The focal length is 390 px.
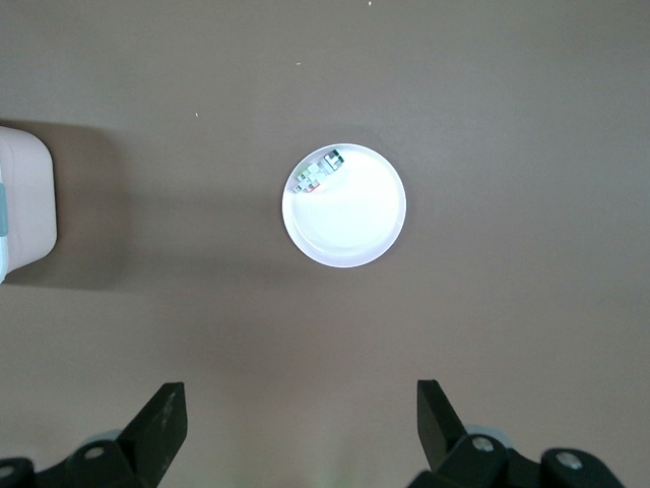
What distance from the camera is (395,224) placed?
597 mm

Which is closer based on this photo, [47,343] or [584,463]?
[584,463]

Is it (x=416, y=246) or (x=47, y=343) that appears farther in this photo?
(x=47, y=343)

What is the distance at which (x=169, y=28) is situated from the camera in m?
0.559

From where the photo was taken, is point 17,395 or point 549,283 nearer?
point 549,283

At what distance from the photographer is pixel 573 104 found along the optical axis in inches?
22.35

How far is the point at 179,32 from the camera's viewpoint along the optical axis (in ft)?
1.835

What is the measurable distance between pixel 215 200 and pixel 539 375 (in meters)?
0.602

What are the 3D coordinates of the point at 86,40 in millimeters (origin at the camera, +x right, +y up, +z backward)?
(-348, 297, -564)

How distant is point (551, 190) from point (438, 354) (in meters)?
0.312

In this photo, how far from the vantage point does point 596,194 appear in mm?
592

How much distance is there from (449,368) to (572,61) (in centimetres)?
50.0

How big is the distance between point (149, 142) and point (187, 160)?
6.2 centimetres

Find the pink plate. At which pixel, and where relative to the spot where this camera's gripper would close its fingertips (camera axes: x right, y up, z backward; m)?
[355,224], offset (0.055, 0.093, -0.442)

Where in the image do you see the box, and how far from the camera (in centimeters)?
(25, 203), 52.6 centimeters

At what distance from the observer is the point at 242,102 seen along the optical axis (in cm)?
57.7

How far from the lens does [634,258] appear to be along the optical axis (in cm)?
61.0

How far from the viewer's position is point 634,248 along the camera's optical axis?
607 millimetres

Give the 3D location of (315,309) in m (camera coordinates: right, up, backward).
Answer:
(-0.019, -0.103, -0.637)
